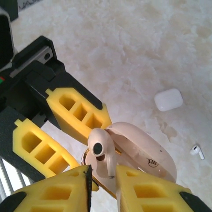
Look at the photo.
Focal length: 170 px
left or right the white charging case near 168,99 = Right
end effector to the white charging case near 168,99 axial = 286 millimeters
